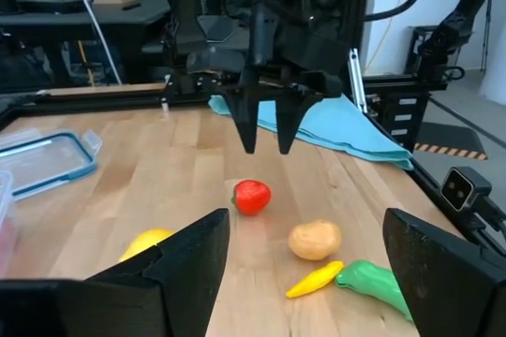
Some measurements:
Along the tool axis, the berry sits beyond the tool tip by 9 in.
Centering the tool tip on the berry calls for a sideways translation of 2 in left.
The alignment correction needed for the green pepper in the gripper's frame is 3 in right and 5 in down.
